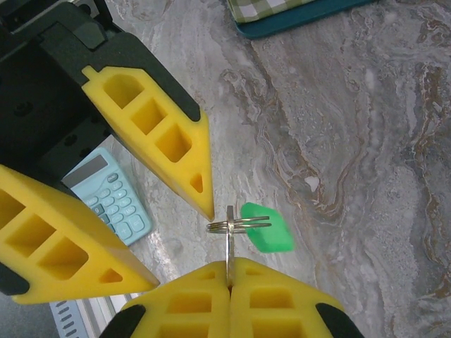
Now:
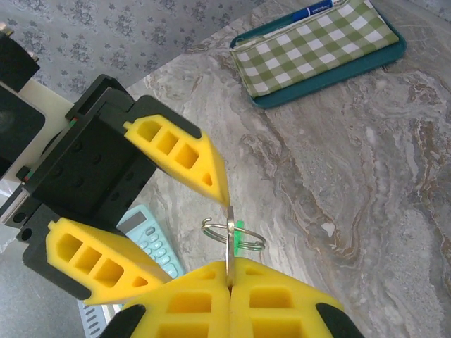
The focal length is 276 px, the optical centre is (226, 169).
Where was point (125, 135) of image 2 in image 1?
moved
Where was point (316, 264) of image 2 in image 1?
[296, 220]
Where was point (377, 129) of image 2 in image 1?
[378, 73]
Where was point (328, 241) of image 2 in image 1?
[310, 197]
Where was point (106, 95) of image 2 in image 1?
moved
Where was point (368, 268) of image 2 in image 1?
[349, 226]
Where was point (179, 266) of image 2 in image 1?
[145, 217]
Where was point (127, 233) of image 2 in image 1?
[84, 180]
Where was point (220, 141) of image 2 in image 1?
[197, 75]
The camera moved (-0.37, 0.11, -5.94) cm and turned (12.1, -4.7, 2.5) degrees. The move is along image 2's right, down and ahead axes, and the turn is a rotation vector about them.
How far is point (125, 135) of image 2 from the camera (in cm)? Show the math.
In image 1: it moved, so can't triangulate
Estimated depth ≈ 14.0 cm
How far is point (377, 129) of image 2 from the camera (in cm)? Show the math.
In image 1: (378, 73)
Lens distortion: small
Corrected for the turn = (378, 73) rotated by (-12.1, 4.7, -2.5) degrees = (397, 125)
Shift in x = 397 - 377 = 20 px
Pixels from centre = 397 - 226 = 171 px
Depth = (focal length * move right - pixels from centre * move ahead) / shift = (276 * (-0.37) - 171 * (-5.94)) / 20 = (-102.12 - (-1015.74)) / 20 = 913.62 / 20 = 45.7 cm
